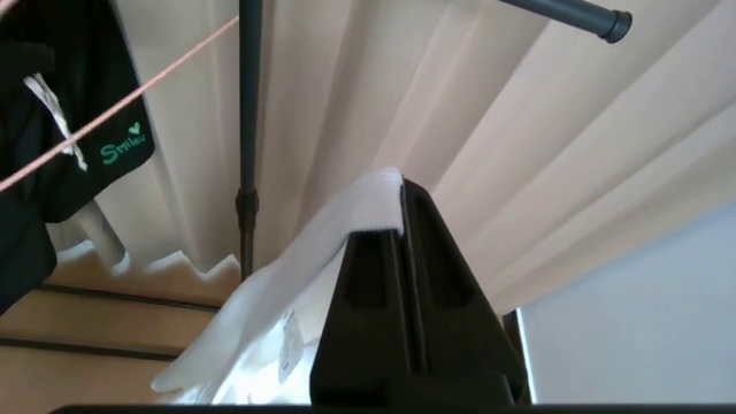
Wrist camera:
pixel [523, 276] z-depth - 1.206 m
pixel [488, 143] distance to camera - 0.689 m
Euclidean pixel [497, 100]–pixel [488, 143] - 0.103 m
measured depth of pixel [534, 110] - 0.620 m
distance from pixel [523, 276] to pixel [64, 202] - 1.186 m
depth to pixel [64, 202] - 0.600 m
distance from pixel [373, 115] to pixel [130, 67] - 0.392 m
